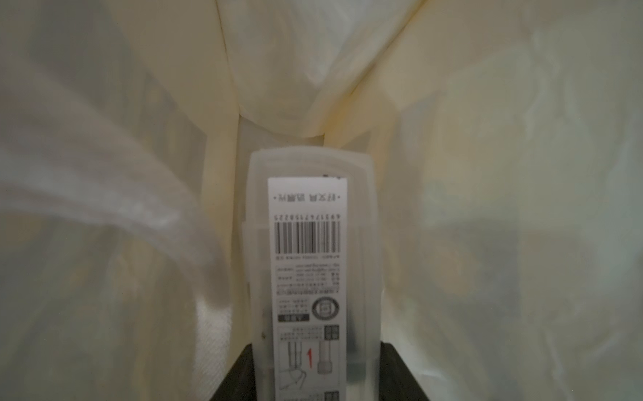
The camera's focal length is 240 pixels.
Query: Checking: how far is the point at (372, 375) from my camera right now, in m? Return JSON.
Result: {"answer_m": 0.074}
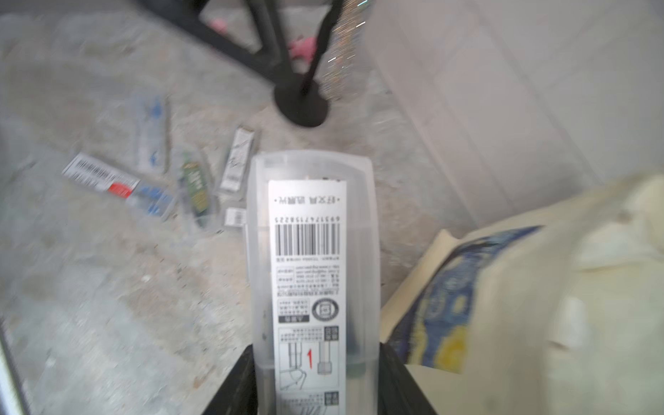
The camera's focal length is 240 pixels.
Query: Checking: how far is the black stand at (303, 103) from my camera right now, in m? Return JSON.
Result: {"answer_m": 0.470}
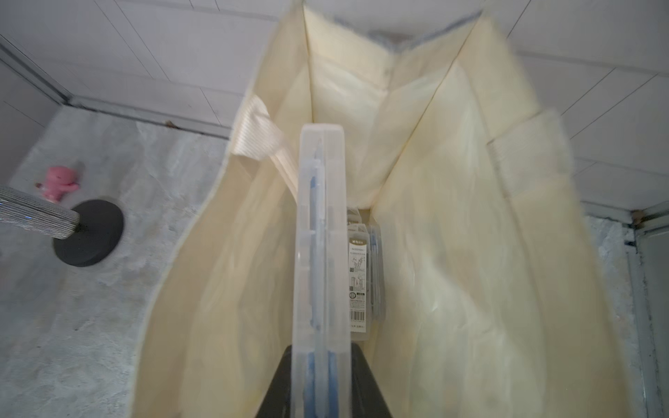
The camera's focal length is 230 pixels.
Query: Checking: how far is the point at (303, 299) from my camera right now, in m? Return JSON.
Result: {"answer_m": 0.081}
